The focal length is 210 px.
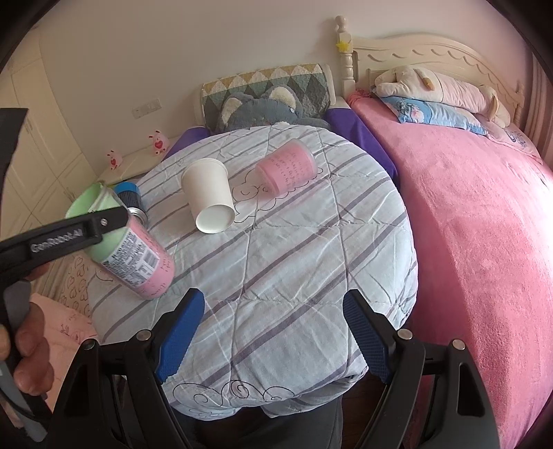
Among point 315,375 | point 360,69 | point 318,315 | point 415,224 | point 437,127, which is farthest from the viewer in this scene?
point 360,69

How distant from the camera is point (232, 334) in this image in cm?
18.6

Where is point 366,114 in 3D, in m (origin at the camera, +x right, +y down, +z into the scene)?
(0.432, -0.563, 0.796)

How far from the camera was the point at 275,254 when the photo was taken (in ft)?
0.78

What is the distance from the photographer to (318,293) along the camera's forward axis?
198 mm

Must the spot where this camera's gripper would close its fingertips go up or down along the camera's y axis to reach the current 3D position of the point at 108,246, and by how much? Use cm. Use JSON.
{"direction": "up", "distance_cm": 2.9}

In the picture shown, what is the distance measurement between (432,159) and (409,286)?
579mm

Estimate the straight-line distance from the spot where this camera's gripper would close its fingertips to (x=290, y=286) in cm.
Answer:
8.2

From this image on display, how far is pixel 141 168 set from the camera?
1110 millimetres

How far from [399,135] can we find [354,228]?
26.68 inches

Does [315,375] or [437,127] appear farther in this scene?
[437,127]

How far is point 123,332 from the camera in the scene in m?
0.20

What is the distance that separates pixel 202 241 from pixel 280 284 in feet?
0.41

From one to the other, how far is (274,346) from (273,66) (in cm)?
129.6

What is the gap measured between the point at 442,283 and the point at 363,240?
32.3 cm

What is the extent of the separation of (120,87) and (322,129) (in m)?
1.52

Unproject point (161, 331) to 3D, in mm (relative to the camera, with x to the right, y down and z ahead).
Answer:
(-46, 40, 75)

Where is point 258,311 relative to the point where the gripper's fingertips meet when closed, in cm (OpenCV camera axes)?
(-1.4, 3.5, 6.8)

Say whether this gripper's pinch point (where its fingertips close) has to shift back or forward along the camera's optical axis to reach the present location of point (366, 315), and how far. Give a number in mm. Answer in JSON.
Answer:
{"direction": "back", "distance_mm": 43}

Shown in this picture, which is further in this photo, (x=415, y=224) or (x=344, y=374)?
(x=415, y=224)

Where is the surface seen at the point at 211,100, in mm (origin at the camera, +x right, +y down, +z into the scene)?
(-325, -724, 932)

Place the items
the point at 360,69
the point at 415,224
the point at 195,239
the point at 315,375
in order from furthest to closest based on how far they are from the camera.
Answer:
1. the point at 360,69
2. the point at 415,224
3. the point at 195,239
4. the point at 315,375

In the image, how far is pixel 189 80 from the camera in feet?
3.21

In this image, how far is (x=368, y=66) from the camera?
0.81 m

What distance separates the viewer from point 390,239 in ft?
0.73

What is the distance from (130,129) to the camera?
1203 mm
